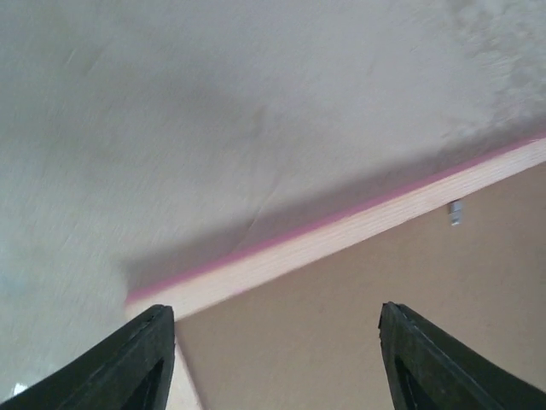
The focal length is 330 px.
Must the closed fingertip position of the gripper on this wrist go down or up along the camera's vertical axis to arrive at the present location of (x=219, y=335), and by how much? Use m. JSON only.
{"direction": "down", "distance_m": 0.034}

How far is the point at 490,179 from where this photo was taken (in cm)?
20.9

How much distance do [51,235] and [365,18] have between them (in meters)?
0.206

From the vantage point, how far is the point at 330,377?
0.195 m

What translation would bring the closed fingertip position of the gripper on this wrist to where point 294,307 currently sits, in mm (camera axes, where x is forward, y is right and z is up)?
(93, 10, -24)

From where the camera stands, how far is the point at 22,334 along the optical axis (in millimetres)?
148

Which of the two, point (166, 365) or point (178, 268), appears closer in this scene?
point (166, 365)

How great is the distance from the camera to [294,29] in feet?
0.602

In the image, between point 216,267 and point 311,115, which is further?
point 311,115

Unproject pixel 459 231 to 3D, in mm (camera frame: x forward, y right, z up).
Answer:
(214, 120, -17)

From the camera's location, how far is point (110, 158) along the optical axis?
0.157 meters

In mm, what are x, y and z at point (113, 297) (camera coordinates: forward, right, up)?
(159, -77, -44)

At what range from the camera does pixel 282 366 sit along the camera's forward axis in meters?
0.188

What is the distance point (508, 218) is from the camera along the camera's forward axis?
229 mm

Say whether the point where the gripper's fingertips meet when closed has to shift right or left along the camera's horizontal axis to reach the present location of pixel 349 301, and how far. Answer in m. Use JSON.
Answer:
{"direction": "right", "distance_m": 0.043}

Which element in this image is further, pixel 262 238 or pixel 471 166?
pixel 471 166

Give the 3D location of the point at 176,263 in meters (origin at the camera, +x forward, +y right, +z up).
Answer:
(0.168, -0.049, -0.029)

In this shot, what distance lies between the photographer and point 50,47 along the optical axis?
148mm

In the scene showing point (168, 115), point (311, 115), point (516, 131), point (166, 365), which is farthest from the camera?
point (516, 131)

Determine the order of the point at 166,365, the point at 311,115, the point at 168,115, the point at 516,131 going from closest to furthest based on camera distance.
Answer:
the point at 166,365 < the point at 168,115 < the point at 311,115 < the point at 516,131

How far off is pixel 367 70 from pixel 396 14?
0.138ft

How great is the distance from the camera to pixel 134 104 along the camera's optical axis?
0.523 ft

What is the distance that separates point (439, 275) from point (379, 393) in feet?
0.266

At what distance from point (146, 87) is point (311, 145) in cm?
9.1

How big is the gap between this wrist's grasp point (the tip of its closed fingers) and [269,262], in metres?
0.073

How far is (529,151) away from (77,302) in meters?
0.281

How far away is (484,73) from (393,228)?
131 mm
